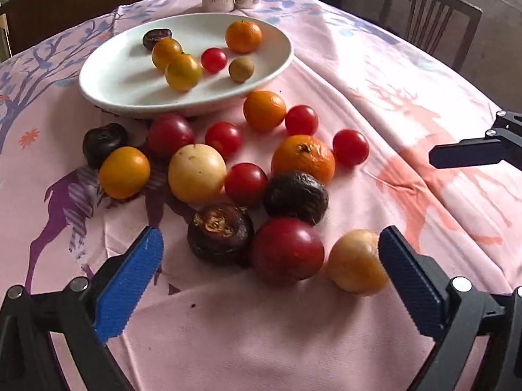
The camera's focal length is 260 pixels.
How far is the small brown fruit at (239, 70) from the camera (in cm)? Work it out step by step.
Actual size ~ 2.8 cm
Opposite edges: (231, 79), (250, 60)
Size in the image = sqrt((250 - 231)**2 + (79 - 60)**2) = 27 px
Distance = focal length * actual size / size in the image = 260 * 2.8 / 27 = 27.0 cm
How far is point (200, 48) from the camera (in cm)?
33.5
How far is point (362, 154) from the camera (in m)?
0.200
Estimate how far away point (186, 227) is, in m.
0.168
